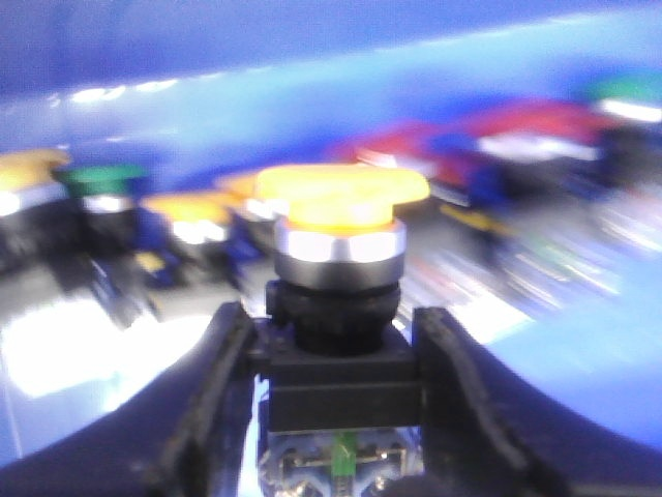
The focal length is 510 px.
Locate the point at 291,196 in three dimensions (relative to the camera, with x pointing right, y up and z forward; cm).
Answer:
(-0.8, 0.6, 10.1)

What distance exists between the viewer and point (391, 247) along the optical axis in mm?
103

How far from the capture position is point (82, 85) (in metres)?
0.242

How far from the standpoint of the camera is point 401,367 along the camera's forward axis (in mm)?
103

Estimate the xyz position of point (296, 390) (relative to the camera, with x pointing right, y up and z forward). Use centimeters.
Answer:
(-0.7, -3.3, 10.1)

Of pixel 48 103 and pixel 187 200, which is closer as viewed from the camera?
pixel 187 200

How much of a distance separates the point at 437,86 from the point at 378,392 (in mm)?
187

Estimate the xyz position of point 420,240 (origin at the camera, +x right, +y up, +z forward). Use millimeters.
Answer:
(33, -6, 188)

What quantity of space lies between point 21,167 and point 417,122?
17.1 cm

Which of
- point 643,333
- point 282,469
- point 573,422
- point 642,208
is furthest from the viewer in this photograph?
point 643,333

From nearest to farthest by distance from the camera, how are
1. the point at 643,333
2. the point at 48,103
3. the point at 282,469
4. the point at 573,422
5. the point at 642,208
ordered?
the point at 573,422
the point at 282,469
the point at 642,208
the point at 48,103
the point at 643,333

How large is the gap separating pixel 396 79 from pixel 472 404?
20.0 cm

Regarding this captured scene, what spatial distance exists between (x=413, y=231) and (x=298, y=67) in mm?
112

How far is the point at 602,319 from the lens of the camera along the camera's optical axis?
263mm

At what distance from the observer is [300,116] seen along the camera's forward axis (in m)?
0.248

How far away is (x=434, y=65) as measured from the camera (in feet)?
0.832

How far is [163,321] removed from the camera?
0.665 ft

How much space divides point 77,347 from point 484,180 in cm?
17.4

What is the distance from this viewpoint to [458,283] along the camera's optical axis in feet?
0.652

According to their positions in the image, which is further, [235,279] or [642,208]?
[642,208]

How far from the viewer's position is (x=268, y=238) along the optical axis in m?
0.191

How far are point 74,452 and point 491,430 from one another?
2.14 inches
